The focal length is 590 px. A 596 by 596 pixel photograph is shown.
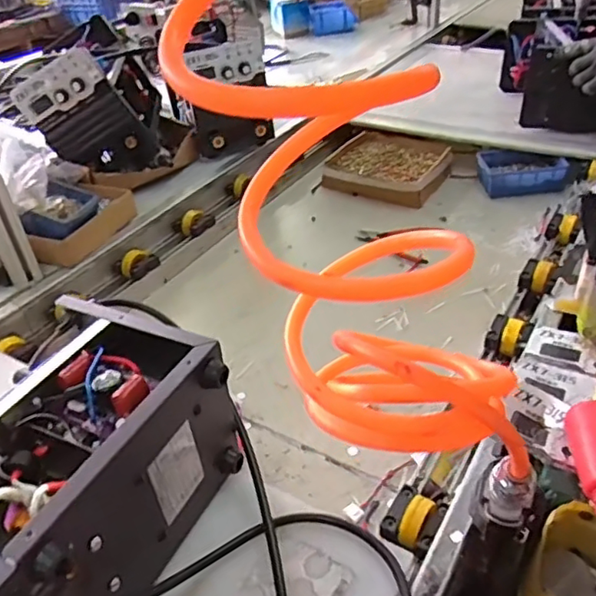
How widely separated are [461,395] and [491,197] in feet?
3.06

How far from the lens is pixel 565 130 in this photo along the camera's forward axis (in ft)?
3.76

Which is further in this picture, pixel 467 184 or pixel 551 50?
pixel 467 184

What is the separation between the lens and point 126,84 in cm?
103.3

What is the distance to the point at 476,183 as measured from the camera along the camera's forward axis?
3.718 feet

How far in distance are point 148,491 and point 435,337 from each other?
1.584 feet

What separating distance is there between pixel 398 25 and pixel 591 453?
156.6cm

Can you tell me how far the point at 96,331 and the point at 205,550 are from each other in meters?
0.21

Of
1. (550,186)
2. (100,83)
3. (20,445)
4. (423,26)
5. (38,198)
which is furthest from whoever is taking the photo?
(423,26)

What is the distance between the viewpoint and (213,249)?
3.216 ft

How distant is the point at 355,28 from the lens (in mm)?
1732

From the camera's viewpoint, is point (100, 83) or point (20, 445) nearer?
point (20, 445)

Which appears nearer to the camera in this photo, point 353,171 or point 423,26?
point 353,171

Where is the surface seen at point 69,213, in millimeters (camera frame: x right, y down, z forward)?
(-336, -124, 864)

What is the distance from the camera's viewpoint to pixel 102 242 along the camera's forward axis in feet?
2.92

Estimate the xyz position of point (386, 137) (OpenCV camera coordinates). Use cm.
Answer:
(18.8, -34.0, 124.2)

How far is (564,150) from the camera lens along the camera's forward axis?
109.3 cm

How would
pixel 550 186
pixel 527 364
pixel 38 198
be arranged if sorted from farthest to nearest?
pixel 550 186
pixel 38 198
pixel 527 364

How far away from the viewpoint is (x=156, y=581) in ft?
1.55

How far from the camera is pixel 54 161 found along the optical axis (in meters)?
0.96

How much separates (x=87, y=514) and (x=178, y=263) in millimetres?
599

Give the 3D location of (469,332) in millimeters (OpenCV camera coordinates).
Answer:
(238, 48, 814)

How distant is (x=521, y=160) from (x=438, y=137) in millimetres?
168
